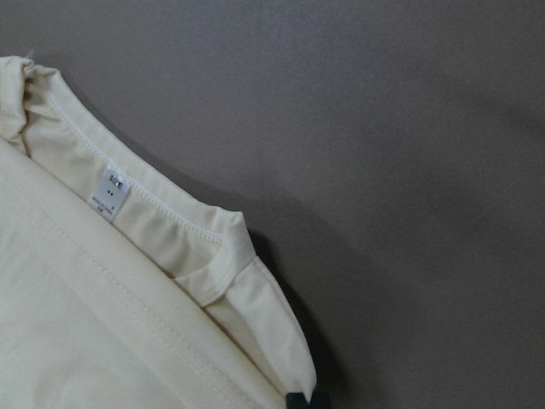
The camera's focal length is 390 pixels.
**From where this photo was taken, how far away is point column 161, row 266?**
0.206 m

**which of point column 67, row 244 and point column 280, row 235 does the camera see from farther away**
Point column 67, row 244

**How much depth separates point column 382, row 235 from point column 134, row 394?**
0.030 m

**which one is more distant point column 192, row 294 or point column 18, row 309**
Point column 18, row 309

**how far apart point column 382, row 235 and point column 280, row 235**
0.047 m

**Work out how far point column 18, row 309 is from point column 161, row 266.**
0.103 m

